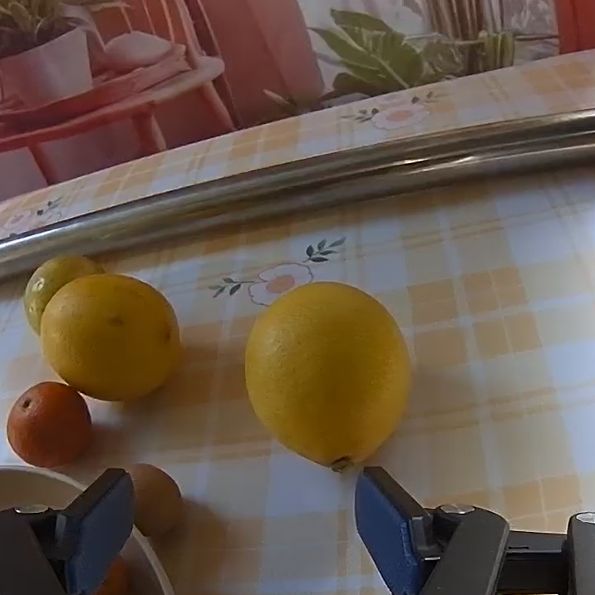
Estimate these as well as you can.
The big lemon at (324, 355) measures 57 millimetres across.
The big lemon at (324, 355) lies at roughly 184 millimetres from the camera.
